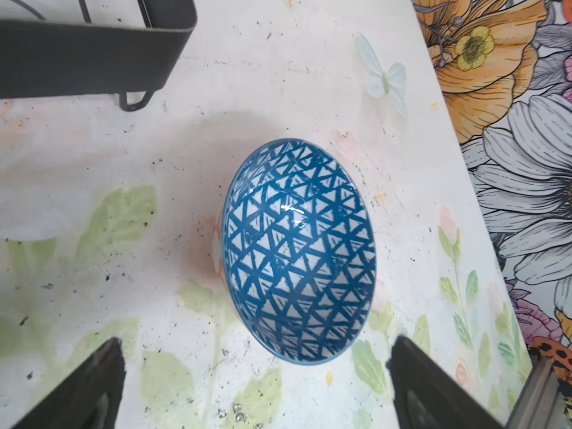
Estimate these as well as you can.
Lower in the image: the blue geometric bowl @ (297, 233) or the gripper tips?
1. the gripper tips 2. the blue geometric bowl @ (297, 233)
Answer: 1
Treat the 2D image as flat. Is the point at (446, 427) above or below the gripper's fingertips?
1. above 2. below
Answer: 2
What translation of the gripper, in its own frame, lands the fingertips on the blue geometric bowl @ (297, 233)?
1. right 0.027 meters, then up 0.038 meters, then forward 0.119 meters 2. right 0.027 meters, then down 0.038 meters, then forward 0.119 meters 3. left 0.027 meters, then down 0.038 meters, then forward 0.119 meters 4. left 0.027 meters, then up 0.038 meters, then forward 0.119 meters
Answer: 2
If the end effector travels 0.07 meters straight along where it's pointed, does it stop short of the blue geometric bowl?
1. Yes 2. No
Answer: 1
